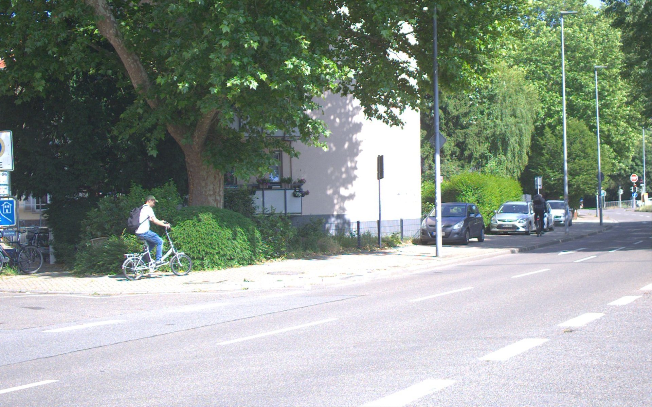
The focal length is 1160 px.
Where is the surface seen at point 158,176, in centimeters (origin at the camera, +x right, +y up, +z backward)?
(-489, 67, -3444)

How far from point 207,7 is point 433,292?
9268 millimetres

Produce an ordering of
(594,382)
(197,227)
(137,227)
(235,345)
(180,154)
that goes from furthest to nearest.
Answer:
(180,154), (197,227), (137,227), (235,345), (594,382)

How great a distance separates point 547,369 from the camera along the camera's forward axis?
10.2m

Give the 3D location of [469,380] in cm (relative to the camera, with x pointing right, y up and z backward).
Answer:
(121, -149, -967)

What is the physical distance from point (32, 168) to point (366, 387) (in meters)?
26.6

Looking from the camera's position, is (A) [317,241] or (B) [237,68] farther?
(A) [317,241]

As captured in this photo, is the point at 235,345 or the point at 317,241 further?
the point at 317,241

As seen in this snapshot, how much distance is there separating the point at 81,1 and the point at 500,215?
1193 inches

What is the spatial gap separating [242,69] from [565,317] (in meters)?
12.0

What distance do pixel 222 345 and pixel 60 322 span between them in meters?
4.53

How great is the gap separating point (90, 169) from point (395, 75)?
9134mm

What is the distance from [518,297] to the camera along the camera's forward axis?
722 inches

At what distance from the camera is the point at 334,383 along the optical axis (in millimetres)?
9728

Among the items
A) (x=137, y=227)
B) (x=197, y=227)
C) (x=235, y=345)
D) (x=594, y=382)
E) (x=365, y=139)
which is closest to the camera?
(x=594, y=382)

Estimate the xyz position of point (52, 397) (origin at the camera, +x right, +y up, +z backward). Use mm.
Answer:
(-2201, -1600, -9442)

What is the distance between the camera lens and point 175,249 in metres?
25.7

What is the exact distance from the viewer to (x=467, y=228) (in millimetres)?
40943

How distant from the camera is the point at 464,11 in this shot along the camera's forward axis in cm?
2943

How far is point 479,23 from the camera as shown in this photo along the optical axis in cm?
3303

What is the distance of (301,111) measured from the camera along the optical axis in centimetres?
2662

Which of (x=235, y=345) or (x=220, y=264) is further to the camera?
(x=220, y=264)

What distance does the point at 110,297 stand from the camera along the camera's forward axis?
70.5 ft
